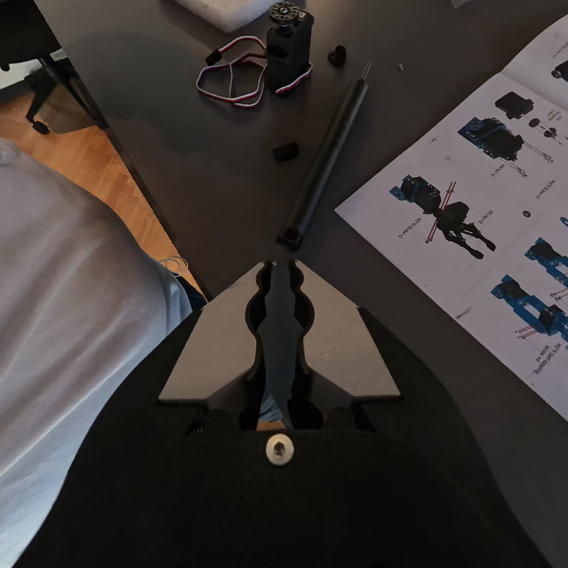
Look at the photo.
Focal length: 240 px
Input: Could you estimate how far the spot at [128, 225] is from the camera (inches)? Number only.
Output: 52.9
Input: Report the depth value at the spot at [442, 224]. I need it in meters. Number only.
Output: 0.169
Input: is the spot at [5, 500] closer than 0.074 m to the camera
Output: no
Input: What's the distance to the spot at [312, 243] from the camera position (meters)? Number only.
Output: 0.166
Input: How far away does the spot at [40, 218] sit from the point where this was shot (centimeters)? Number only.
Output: 14.6
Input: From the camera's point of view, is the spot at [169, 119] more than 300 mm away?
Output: no
